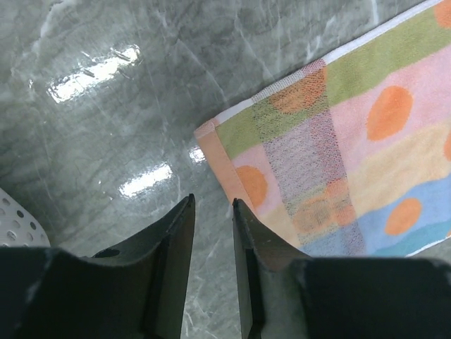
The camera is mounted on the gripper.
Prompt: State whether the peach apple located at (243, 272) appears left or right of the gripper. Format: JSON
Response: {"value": null}

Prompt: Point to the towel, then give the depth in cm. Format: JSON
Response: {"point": [339, 141], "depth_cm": 22.8}

